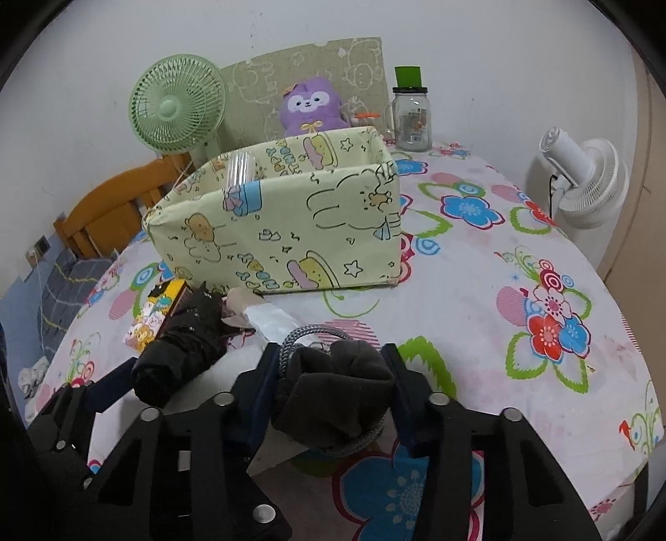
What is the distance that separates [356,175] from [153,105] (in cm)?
47.3

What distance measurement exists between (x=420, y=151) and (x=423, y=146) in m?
0.012

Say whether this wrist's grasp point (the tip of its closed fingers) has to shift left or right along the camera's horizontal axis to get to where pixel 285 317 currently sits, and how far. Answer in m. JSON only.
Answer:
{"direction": "left", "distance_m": 0.032}

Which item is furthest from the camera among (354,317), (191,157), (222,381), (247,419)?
(191,157)

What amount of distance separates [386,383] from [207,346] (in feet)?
0.394

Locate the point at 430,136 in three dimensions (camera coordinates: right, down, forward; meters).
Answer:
(0.204, -0.304, 0.432)

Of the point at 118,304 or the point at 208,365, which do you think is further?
the point at 118,304

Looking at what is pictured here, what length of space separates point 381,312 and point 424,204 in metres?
0.175

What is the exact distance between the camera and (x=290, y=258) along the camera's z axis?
0.180 m

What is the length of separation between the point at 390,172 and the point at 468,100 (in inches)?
23.84

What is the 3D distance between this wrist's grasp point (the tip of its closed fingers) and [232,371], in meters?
0.060

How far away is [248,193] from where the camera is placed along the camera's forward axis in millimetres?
145

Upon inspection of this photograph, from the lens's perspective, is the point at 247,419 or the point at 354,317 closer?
the point at 247,419

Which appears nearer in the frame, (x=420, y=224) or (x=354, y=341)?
(x=354, y=341)

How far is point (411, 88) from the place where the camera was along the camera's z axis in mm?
363

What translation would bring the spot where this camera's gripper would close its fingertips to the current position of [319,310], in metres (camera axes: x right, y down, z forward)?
(-0.010, -0.017, 0.065)

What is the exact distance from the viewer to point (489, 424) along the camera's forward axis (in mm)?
63

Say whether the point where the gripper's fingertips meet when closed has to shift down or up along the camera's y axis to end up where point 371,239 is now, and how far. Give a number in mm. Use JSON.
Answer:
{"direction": "up", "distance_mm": 67}

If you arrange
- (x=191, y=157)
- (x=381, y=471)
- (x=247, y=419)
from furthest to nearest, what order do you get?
1. (x=191, y=157)
2. (x=381, y=471)
3. (x=247, y=419)

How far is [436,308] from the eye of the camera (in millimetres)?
176

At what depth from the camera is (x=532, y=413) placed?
0.103 meters

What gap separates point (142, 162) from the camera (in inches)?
22.84

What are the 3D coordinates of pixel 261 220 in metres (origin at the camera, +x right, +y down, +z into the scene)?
(-0.045, -0.042, 0.158)

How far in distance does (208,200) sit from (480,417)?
0.182 m

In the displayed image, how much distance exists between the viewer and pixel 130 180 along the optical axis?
592 mm

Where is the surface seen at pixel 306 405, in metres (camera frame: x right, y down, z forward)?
(-0.009, 0.044, 0.087)

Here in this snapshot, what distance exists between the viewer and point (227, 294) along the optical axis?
192 millimetres
